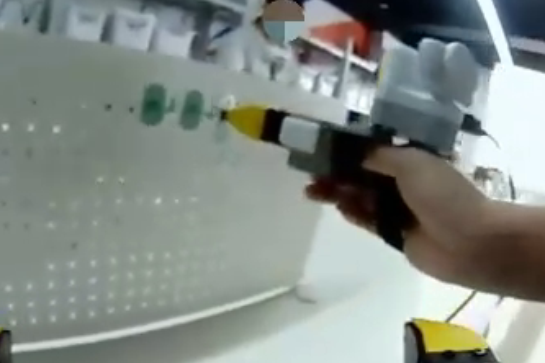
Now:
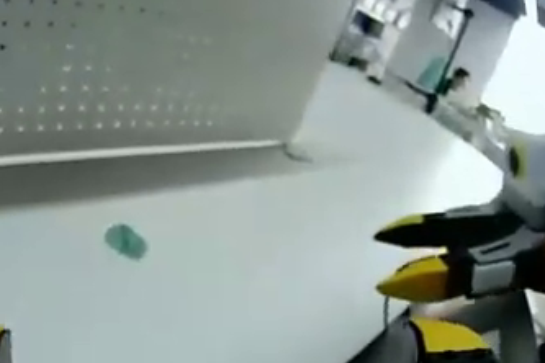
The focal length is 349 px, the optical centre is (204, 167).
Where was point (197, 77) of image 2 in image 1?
[201, 252]
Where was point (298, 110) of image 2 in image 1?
[303, 254]
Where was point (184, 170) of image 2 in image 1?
[199, 341]
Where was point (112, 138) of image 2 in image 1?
[125, 317]
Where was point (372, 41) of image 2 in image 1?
hidden
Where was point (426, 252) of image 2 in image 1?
hidden
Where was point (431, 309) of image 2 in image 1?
out of view
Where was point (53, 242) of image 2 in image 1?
out of view
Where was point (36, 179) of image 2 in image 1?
out of view
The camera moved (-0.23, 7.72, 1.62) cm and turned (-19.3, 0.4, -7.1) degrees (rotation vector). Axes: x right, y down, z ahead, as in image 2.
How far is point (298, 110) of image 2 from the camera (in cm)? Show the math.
In image 1: (303, 254)
Lens distortion: too large to triangulate
Estimated depth ≈ 63.9 cm
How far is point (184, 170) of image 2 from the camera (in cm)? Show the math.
In image 1: (199, 341)
Lens distortion: too large to triangulate
Estimated depth ≈ 49.9 cm
